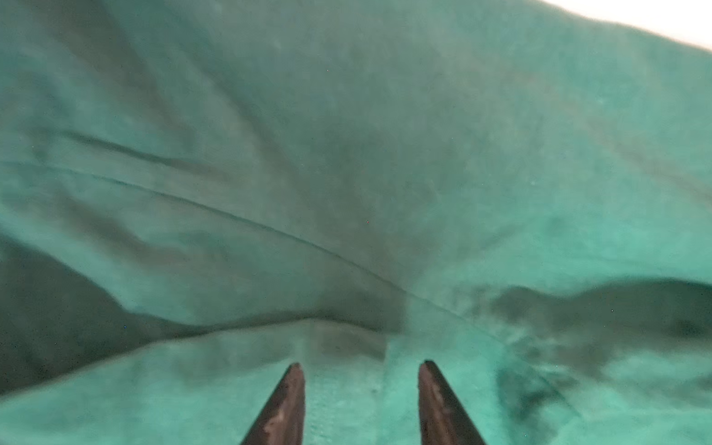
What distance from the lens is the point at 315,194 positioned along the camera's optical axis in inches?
3.99

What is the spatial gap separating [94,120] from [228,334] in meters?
0.07

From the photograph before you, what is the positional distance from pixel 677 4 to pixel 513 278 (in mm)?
106

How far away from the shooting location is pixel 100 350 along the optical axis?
0.10 metres

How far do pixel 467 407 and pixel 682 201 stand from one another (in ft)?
0.32

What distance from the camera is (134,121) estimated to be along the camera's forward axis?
0.09 meters

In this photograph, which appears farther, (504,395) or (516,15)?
(504,395)

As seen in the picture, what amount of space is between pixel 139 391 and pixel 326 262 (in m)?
0.07

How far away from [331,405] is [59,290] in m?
0.10

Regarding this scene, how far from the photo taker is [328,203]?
0.10 m

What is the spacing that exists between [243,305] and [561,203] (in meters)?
0.11

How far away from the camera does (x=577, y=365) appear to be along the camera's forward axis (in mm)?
103

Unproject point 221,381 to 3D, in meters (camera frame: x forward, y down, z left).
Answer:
(0.106, 0.050, 0.046)

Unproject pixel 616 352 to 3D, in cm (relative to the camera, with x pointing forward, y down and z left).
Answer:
(10.3, 4.0, -8.6)

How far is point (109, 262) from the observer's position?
0.10m

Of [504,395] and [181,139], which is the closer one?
[181,139]

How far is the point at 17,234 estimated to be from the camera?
0.309 ft

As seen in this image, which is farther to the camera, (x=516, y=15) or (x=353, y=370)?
(x=353, y=370)

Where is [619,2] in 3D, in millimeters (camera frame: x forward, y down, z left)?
(103, -71, -91)

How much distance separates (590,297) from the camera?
111 mm

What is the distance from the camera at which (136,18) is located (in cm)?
9.0
